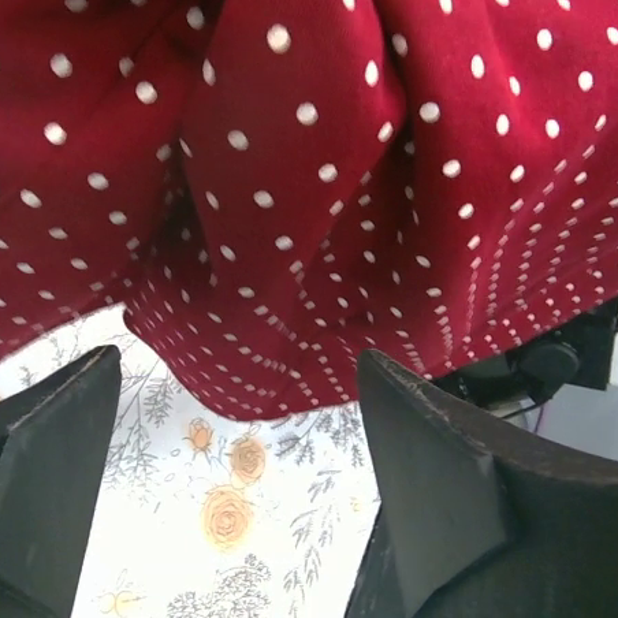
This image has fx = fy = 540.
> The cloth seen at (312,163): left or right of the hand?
Right, that's it.
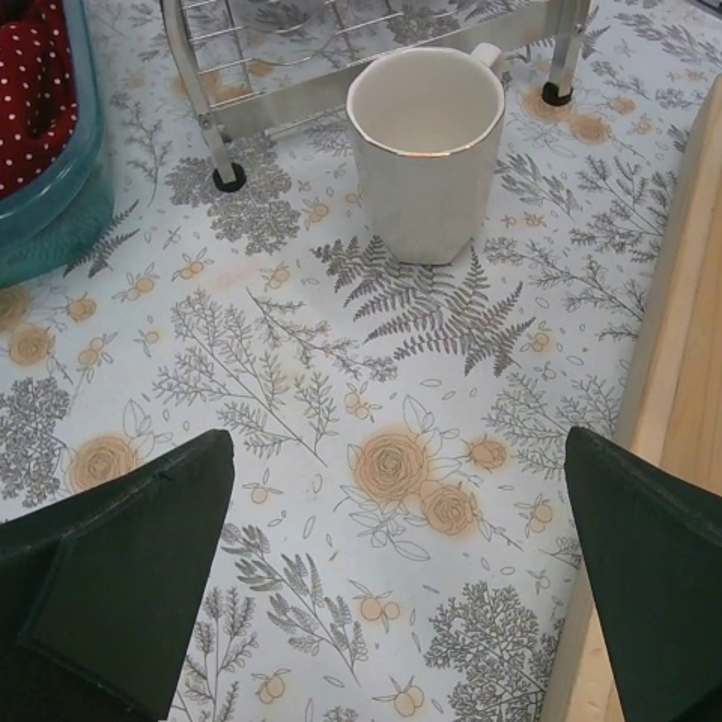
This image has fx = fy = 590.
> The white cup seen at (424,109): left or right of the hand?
Right, that's it.
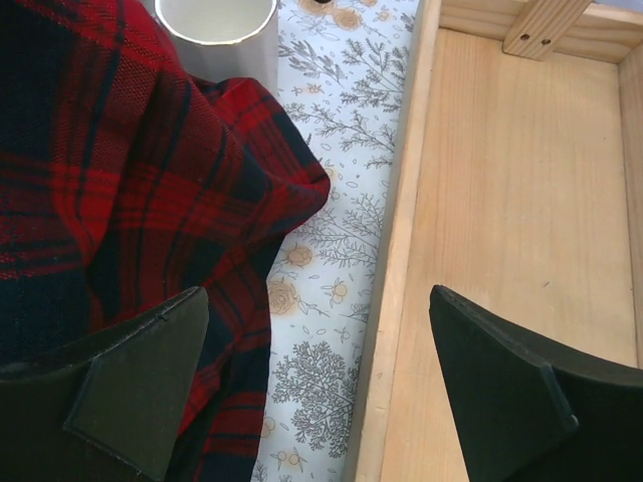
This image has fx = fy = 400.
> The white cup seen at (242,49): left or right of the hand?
Left, that's it.
